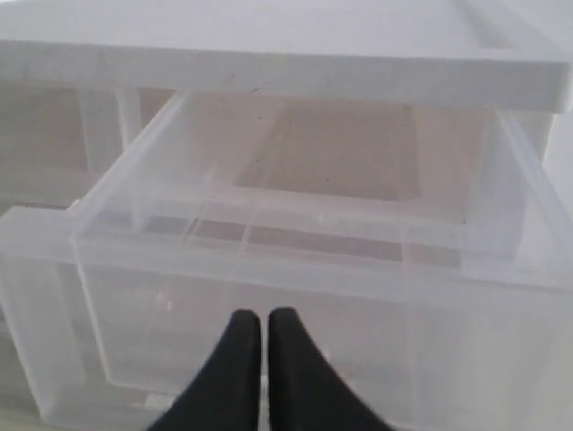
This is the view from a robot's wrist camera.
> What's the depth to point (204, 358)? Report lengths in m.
Around 0.300 m.
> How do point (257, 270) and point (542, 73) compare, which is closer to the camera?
Point (542, 73) is closer to the camera.
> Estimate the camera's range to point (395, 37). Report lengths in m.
The camera is 0.242 m from point (395, 37).
